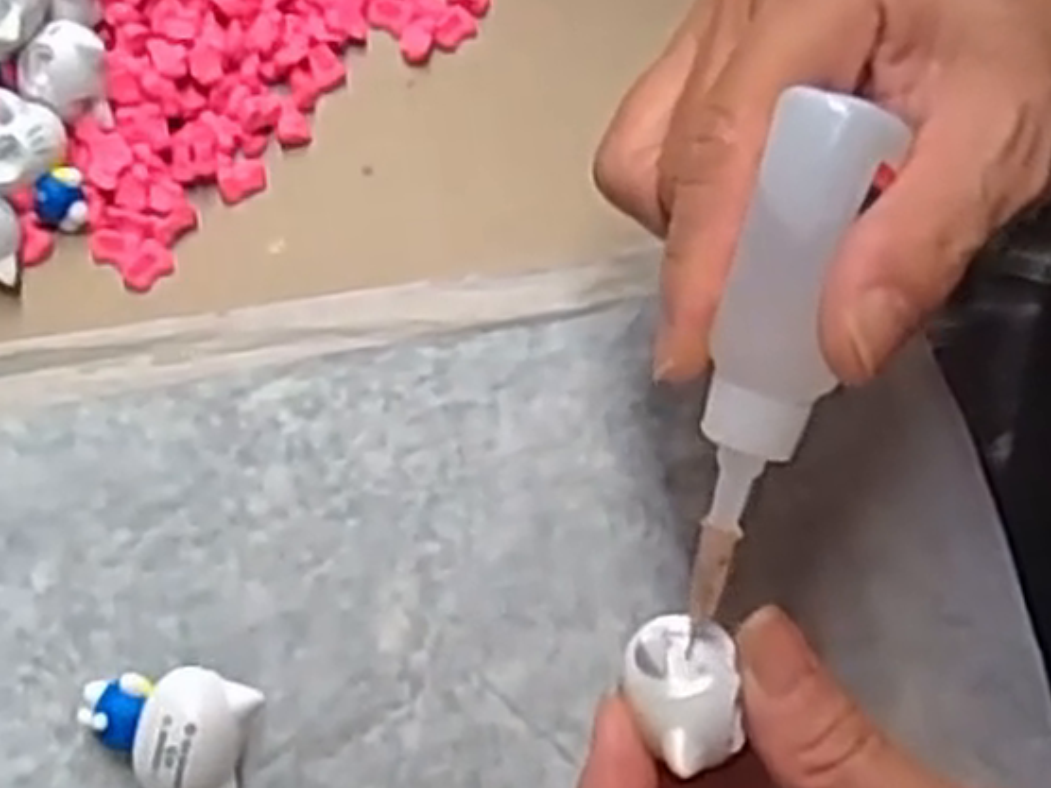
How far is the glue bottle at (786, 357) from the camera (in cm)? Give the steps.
Endpoints: (851, 94), (689, 616)
Physical size ≈ 9.3 cm
Size in pixels = √((851 - 689)² + (616 - 94)²) = 547 px
Focal length ≈ 1460 px
Depth = focal length × physical size / size in pixels = 1460 × 9.3 / 547 = 24.8 cm
